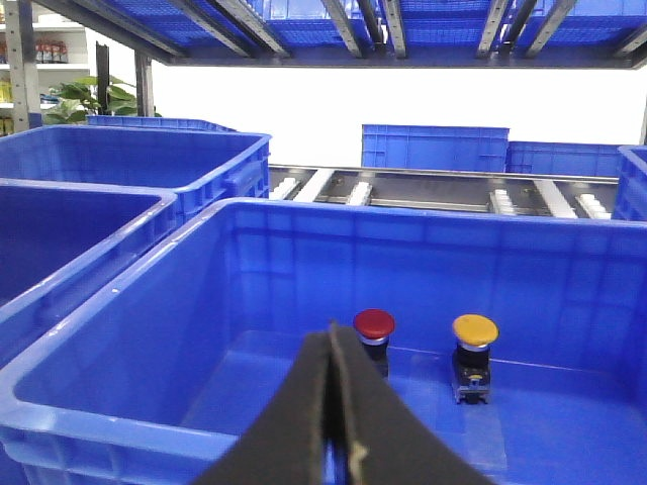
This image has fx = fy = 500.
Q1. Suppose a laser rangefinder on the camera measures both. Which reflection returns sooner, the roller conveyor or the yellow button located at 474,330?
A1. the yellow button

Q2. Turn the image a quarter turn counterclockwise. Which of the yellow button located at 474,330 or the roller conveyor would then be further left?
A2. the roller conveyor

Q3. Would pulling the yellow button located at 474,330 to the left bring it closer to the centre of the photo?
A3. yes

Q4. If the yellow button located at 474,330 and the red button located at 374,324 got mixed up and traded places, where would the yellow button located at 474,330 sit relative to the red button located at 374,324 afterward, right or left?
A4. left

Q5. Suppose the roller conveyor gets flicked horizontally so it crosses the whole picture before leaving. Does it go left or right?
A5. left

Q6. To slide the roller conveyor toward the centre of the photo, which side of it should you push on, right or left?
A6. right

